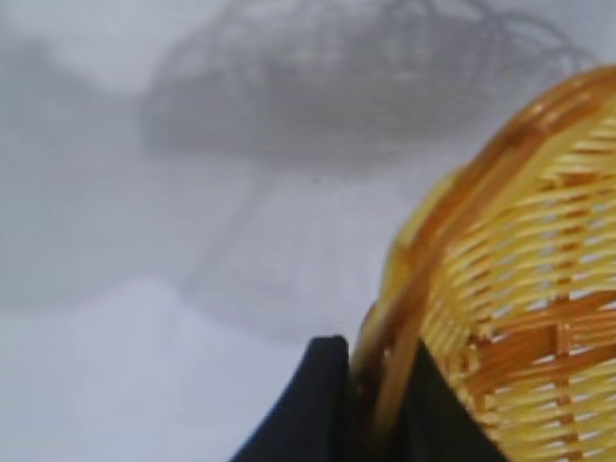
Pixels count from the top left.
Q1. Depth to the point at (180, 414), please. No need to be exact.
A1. around 0.26 m

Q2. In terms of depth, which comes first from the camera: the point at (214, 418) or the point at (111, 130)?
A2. the point at (111, 130)

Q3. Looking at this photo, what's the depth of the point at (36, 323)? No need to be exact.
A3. around 0.24 m

